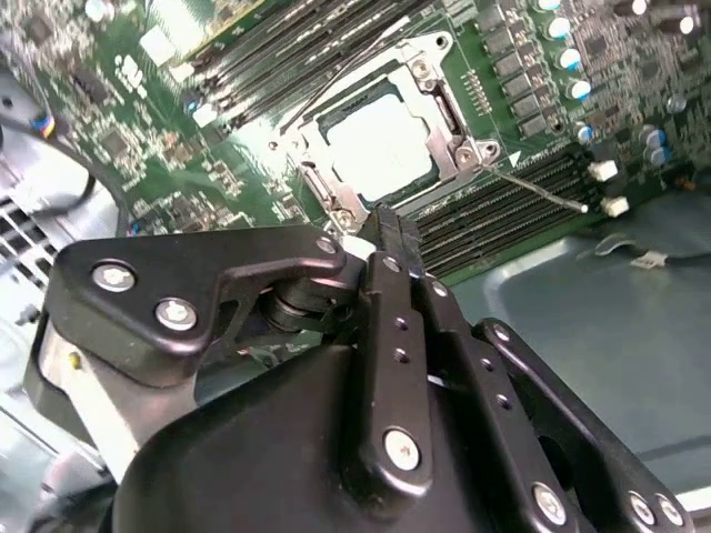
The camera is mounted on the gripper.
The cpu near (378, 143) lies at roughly 21.3 cm from the camera.
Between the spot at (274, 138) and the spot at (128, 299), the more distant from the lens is the spot at (274, 138).
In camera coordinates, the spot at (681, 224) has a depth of 19.8 cm.
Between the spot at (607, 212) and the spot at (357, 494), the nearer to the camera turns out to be the spot at (357, 494).
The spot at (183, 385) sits 7.3 cm from the camera.
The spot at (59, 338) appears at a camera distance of 7.2 cm.
